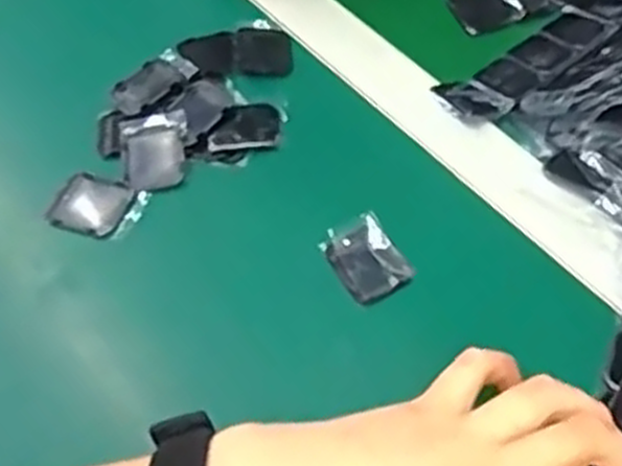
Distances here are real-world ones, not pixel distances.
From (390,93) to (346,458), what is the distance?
0.770 feet

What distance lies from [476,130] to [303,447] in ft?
0.731

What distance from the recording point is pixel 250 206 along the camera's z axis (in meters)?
0.462

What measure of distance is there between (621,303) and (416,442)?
13.9cm

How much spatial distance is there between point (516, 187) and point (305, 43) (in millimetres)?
173

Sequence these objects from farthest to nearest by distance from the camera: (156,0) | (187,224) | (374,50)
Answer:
(156,0) > (374,50) > (187,224)

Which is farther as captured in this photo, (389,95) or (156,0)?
(156,0)

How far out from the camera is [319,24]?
529mm

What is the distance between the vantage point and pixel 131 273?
447 millimetres

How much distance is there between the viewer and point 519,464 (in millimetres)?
315

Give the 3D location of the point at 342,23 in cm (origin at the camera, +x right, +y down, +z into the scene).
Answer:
(2.0, -13.6, 53.0)

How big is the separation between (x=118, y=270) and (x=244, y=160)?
0.086m

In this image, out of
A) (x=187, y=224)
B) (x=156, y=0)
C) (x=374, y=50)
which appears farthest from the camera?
(x=156, y=0)

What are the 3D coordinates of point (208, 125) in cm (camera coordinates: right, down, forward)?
(-5.7, -6.2, 48.0)

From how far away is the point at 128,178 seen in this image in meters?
0.467

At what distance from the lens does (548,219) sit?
0.426m

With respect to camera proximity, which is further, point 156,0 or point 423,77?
point 156,0

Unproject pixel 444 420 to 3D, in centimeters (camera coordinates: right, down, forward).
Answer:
(5.4, 7.3, 33.4)

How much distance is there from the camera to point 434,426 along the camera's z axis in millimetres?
330

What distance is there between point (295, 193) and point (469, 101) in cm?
11.6

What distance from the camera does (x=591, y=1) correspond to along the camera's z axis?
0.524 meters

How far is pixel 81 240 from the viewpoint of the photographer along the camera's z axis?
1.482ft
